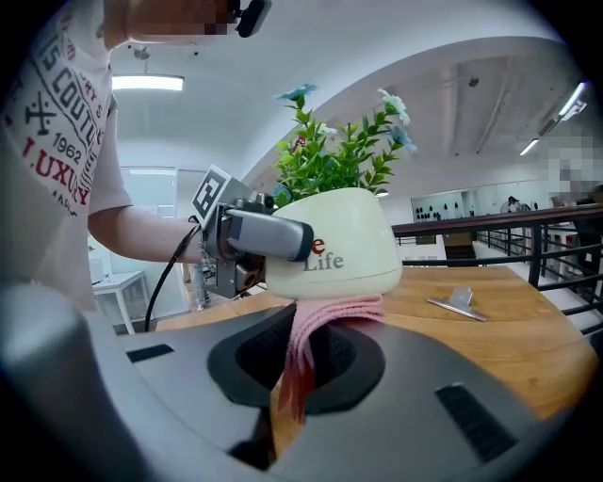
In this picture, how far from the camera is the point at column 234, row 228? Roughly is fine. Roughly 11cm.
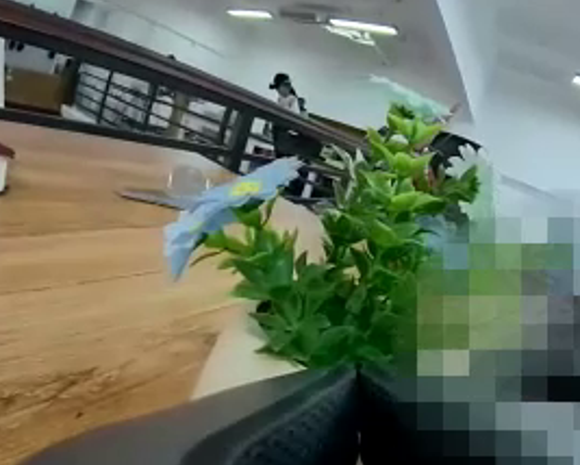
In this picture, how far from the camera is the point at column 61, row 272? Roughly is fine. Roughly 23cm.
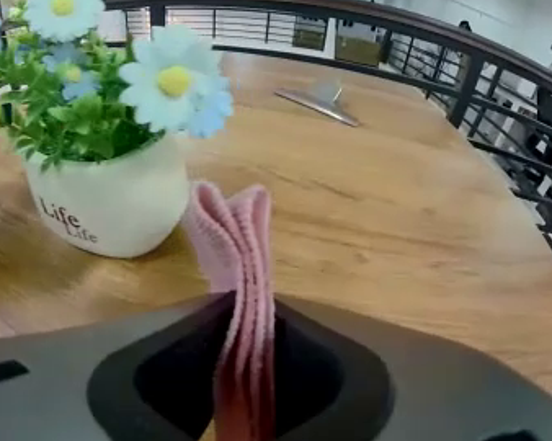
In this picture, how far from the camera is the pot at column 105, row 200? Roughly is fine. Roughly 13cm.
